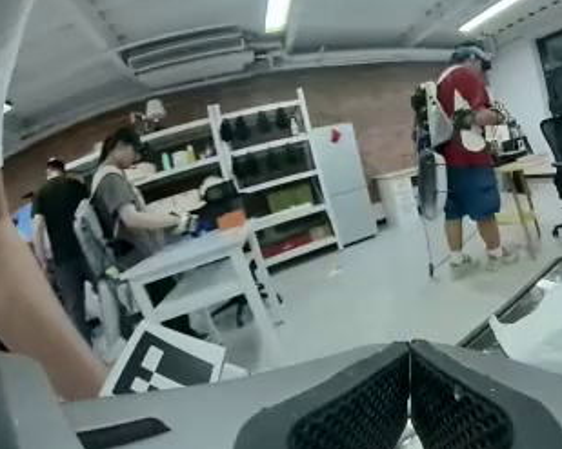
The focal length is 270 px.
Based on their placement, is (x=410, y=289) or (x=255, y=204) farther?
(x=255, y=204)

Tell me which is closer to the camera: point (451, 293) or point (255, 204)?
point (451, 293)

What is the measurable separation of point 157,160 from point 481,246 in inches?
144.00

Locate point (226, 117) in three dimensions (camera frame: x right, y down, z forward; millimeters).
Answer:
(-657, -1168, 3162)

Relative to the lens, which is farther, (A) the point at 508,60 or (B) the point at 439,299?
(A) the point at 508,60

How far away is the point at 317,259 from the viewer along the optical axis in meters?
3.40

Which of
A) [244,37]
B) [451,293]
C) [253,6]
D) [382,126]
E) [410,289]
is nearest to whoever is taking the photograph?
[451,293]

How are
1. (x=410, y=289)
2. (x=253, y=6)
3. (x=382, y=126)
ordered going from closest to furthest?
1. (x=410, y=289)
2. (x=253, y=6)
3. (x=382, y=126)

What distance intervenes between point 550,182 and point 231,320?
4.51m

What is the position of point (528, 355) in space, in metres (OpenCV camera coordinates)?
(0.211, 0.131, 0.170)

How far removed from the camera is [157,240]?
6.107 ft

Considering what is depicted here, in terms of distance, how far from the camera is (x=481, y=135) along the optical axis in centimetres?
125.6

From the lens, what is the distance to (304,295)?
2491mm

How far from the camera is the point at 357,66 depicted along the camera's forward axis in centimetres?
371.1

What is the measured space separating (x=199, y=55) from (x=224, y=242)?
2582 mm

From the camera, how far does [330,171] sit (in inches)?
131.25

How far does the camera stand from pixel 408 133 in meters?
3.90

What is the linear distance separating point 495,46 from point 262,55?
163.05 inches

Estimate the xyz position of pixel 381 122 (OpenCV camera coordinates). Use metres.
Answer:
(1.426, -1.575, 3.860)

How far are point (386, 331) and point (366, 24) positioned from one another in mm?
3773

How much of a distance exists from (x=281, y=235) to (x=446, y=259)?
2.21 meters

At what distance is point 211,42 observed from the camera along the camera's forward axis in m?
2.92

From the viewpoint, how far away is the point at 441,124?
1.36 metres
